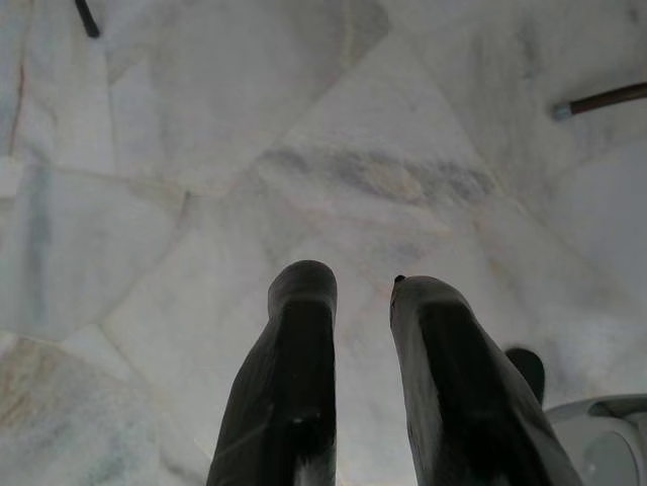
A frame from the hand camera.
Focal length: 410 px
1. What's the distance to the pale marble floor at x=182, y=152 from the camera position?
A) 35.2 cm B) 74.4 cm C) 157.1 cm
B
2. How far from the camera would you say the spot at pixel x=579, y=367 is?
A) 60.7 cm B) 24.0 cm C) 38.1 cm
A
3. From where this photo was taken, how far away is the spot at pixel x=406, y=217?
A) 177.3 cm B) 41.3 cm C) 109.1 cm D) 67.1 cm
D
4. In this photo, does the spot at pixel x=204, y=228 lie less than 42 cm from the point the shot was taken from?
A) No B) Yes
A
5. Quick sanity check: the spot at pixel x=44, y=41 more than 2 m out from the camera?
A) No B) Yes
A
